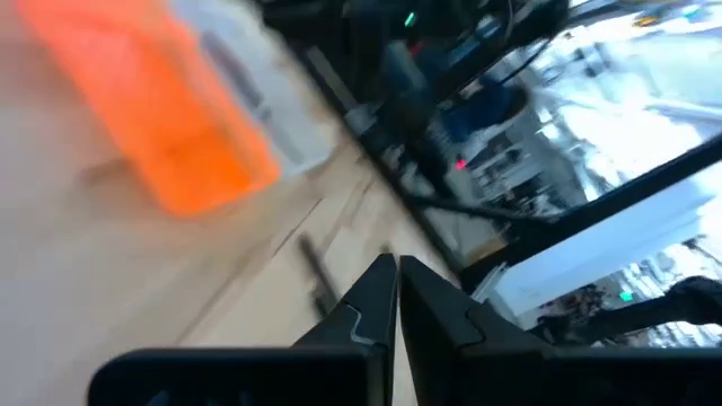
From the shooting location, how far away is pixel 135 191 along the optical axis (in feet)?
0.770

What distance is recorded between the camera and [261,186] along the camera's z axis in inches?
13.46

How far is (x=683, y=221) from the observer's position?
291.8 centimetres

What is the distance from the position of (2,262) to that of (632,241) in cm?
379.4

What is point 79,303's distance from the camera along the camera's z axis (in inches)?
6.99

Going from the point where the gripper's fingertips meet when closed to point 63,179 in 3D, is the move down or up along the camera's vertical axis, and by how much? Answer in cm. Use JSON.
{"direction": "up", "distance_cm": 3.4}

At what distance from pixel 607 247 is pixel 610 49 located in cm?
179.7

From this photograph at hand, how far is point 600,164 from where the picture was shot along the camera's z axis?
3488 millimetres

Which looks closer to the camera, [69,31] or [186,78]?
[69,31]

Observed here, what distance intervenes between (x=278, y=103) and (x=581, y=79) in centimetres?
379.7

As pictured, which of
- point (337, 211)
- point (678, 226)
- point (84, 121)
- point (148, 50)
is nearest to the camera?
point (84, 121)

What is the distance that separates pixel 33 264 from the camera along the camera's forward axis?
0.171 metres

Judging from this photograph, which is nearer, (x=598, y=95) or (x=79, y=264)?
(x=79, y=264)

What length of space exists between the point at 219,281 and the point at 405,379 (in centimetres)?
21.6

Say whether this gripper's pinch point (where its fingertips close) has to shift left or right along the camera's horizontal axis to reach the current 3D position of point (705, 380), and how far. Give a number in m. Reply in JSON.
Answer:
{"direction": "right", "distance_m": 0.023}

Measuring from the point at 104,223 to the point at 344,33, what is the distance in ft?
0.829

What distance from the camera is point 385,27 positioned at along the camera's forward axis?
33.3cm

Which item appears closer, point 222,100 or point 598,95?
point 222,100

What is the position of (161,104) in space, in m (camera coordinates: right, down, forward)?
(-0.163, -0.082, 0.292)

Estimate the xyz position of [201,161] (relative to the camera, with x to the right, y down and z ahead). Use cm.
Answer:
(-13.2, -3.6, 29.4)

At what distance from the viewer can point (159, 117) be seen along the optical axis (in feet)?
0.923

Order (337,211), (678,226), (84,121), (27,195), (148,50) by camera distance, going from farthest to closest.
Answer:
(678,226)
(337,211)
(148,50)
(84,121)
(27,195)

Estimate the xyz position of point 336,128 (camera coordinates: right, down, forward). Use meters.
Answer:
(-0.044, -0.125, 0.587)

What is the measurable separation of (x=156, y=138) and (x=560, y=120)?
155.83 inches

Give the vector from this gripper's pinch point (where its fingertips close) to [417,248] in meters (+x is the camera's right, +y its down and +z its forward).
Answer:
(0.076, 0.050, 0.479)

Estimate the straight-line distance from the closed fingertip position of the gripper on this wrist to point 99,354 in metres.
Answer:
0.160

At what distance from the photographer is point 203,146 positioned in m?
0.306
